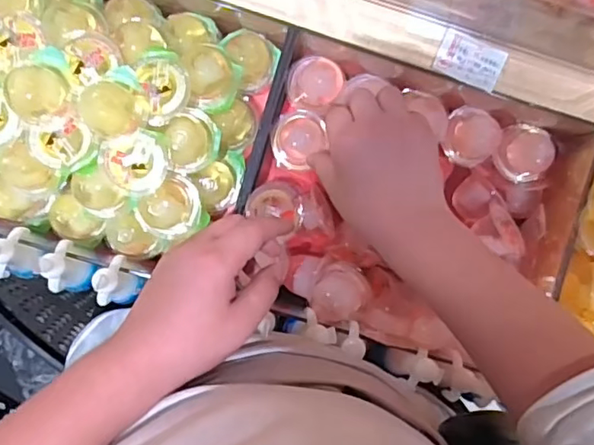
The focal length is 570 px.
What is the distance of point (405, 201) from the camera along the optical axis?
0.409 meters

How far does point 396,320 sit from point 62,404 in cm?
29.0

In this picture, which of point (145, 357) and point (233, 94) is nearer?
point (145, 357)

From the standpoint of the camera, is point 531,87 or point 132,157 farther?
point 531,87

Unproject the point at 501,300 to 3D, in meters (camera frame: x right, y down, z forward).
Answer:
(0.132, 0.050, 0.369)

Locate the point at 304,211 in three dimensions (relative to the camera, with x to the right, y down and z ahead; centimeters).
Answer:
(0.8, -1.1, 55.5)

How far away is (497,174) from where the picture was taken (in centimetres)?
59.5

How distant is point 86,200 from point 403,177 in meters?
0.267

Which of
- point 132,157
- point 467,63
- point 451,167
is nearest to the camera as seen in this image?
point 132,157

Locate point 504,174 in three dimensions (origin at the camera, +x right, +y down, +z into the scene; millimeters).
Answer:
(214, -49, 590)

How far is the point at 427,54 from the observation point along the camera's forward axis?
0.512m

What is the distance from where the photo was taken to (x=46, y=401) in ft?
1.129

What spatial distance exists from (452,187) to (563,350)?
282mm

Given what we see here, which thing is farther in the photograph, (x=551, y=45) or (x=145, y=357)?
(x=551, y=45)

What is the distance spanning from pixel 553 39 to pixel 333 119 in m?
0.231

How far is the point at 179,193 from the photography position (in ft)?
1.616

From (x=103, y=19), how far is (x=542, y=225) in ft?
1.526

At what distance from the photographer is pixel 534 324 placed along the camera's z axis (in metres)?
0.357

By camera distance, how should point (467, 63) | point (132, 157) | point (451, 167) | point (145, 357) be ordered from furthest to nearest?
point (451, 167), point (467, 63), point (132, 157), point (145, 357)

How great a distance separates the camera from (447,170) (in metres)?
0.607

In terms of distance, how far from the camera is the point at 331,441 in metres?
0.299

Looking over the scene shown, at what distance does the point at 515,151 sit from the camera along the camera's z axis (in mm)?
572

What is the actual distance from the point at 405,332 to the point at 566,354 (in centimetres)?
18.2
